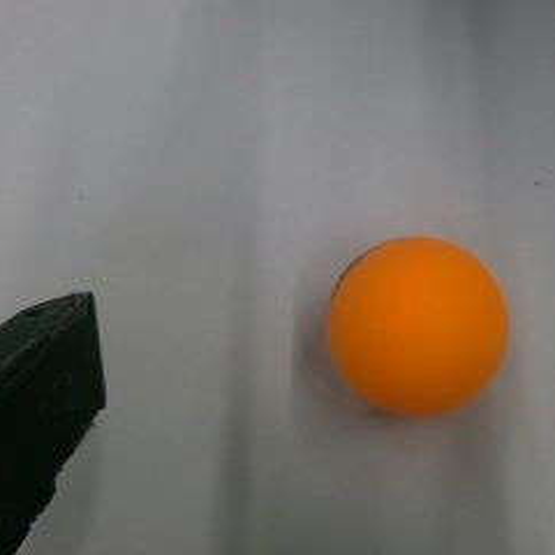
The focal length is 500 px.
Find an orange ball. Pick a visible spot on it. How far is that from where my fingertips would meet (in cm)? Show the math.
Where the fingertips would meet: at (345, 311), depth ≈ 11.4 cm
Orange ball: at (417, 311), depth ≈ 9.9 cm
Ahead = object depth - fingertip depth = 9.9 - 11.4 = -1.5 cm
Right of the fingertips ≈ 1.3 cm
Down from the fingertips ≈ -0.1 cm
Total distance = √(ahead² + right² + down²) = √((-1.5)² + 1.3² + (-0.1)²) = 2.0 cm
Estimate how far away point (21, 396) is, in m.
0.066
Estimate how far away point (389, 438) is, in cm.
13.0
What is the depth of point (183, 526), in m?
0.129
